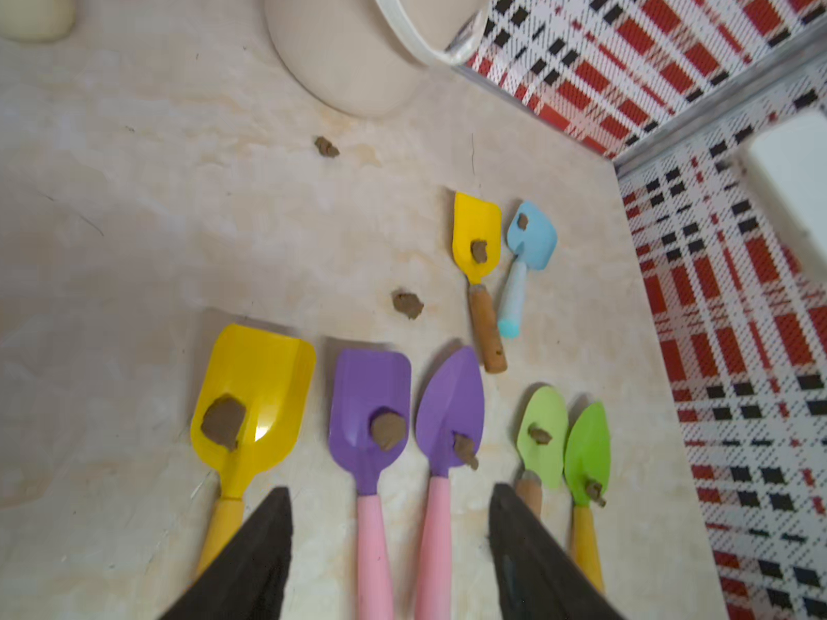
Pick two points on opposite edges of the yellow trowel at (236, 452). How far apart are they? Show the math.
Actual size ~ 5.6 cm
Opposite edges: (191, 440), (276, 464)
Apparent size = sqrt((276 - 191)**2 + (464 - 440)**2) = 88 px
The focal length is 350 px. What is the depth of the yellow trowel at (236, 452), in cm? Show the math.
Distance from the camera = focal length * actual size / apparent size = 350 * 5.6 / 88 = 22.3 cm
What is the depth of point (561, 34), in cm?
51.6
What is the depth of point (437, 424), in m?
0.312
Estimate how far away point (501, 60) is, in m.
0.554
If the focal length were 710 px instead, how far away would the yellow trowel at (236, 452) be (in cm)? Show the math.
Distance from the camera = focal length * actual size / apparent size = 710 * 5.6 / 88 = 45.2 cm
